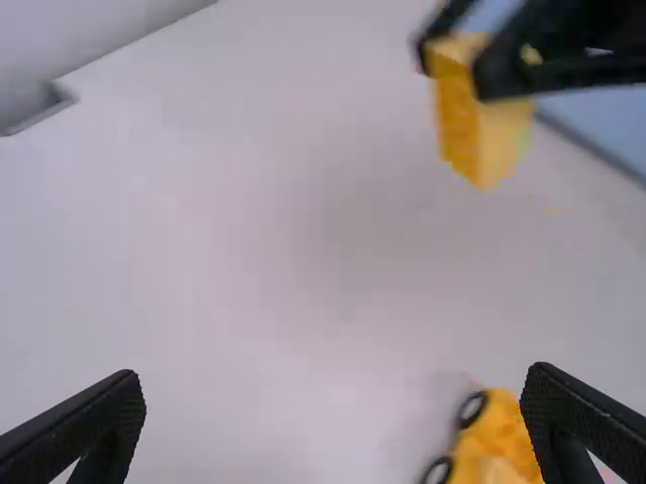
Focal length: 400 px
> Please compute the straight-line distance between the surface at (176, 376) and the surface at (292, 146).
0.211 m
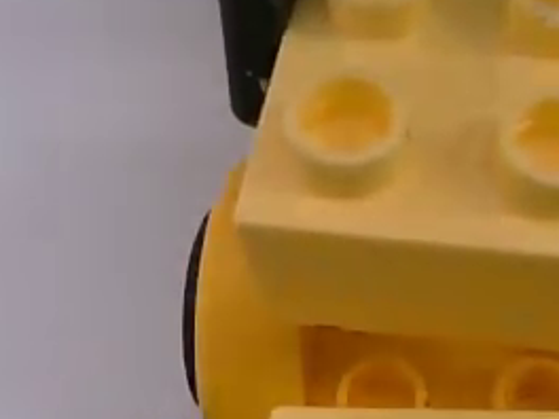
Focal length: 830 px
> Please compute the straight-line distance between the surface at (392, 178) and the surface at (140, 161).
0.082 m
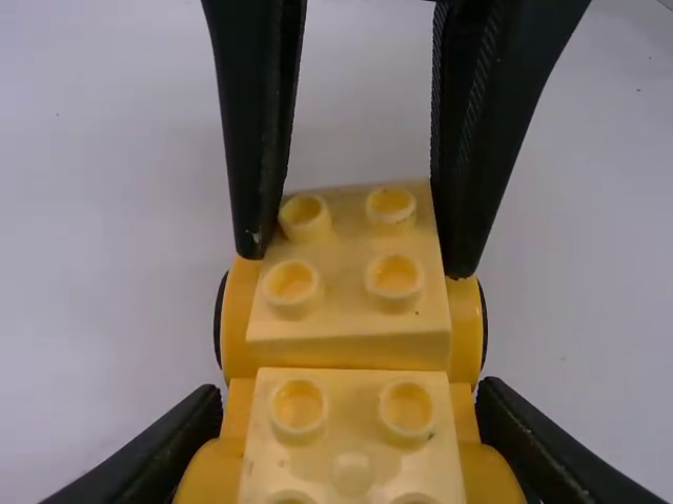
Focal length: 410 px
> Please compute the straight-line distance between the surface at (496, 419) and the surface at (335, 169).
0.112 m
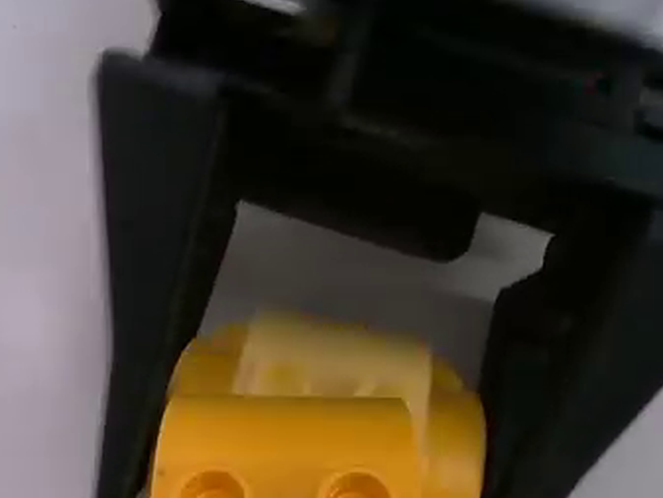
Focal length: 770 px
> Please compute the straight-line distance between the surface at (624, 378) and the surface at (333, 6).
0.073 m
